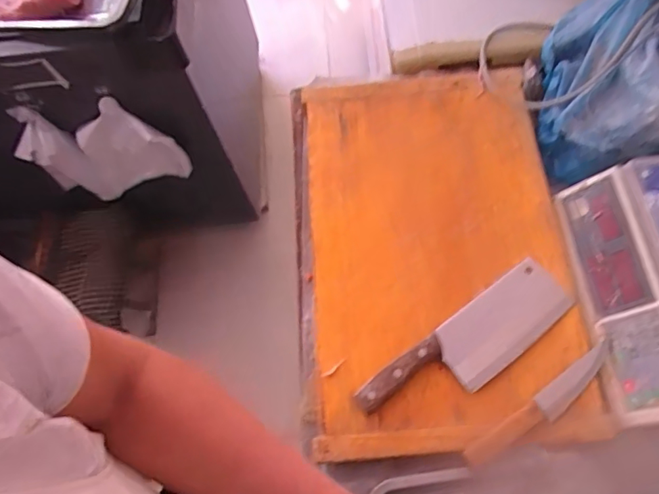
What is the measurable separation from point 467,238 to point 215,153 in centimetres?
83.9

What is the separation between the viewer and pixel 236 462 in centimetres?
41.9

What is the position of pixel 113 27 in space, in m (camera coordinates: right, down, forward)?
(-0.391, -0.399, 0.978)

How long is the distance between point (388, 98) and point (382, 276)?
31.8cm

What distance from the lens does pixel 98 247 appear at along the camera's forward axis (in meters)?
1.602

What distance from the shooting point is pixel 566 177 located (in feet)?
2.589

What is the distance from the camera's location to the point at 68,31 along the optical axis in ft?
3.226

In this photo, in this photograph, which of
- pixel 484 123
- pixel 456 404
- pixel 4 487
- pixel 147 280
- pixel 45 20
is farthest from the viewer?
pixel 147 280

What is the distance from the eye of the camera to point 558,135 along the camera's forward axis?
77.0 centimetres

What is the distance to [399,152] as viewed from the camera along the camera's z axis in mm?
823

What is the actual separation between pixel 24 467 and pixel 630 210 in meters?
0.714

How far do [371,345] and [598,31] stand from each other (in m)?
0.580

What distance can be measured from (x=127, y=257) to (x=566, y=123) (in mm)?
1411

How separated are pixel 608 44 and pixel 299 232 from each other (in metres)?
0.541

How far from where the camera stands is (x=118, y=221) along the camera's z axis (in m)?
1.556

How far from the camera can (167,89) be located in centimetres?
114.0

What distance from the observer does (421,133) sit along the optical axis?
833 millimetres

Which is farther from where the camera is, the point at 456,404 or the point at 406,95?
the point at 406,95

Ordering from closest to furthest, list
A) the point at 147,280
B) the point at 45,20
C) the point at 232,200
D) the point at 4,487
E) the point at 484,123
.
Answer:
the point at 4,487 < the point at 484,123 < the point at 45,20 < the point at 232,200 < the point at 147,280

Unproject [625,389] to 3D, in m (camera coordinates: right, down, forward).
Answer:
(0.374, 0.180, 0.640)

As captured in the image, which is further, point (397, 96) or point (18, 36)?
point (18, 36)

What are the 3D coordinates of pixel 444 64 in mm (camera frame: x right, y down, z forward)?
(209, -331, 939)

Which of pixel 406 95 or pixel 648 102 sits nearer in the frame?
pixel 648 102
